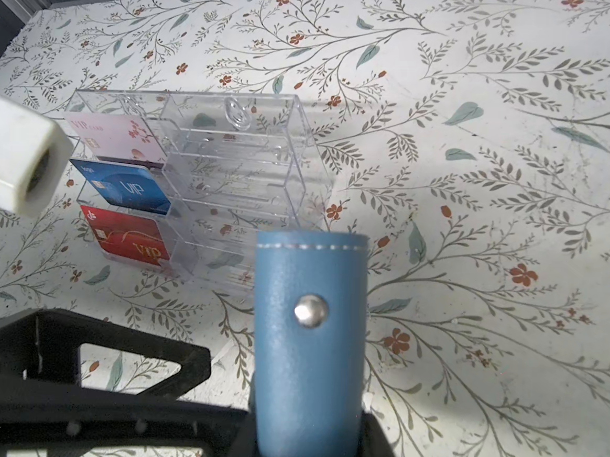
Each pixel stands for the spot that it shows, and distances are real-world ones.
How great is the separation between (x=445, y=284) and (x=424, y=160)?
0.10 m

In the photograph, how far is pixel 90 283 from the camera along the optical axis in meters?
0.33

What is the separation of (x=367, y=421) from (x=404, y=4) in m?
0.40

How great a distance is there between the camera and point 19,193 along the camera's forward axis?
0.387 feet

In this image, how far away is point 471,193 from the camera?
25.9cm

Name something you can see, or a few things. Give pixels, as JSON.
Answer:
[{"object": "clear box", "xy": [242, 171]}]

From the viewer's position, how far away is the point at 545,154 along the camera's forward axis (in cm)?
25.5

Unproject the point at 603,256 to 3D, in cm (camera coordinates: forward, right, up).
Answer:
(21.6, 18.7, -1.6)

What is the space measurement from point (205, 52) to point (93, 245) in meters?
0.25

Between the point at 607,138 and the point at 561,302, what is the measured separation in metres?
0.12

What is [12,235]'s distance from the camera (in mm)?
392

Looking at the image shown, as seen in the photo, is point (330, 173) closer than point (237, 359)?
No

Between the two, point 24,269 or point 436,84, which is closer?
point 436,84

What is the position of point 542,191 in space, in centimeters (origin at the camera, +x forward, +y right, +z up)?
(24.5, 16.7, 2.5)

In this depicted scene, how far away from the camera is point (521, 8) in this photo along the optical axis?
1.051 ft

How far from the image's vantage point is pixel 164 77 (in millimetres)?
438

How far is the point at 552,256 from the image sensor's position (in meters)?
0.23
